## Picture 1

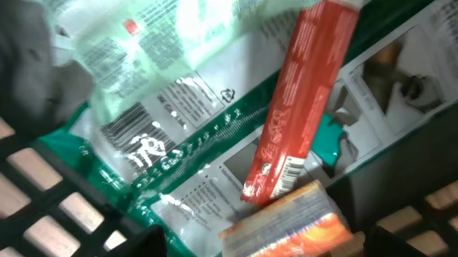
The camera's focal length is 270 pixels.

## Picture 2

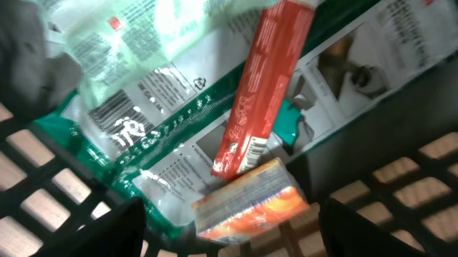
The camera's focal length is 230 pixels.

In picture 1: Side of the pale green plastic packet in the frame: left.
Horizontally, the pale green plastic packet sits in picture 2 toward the left.
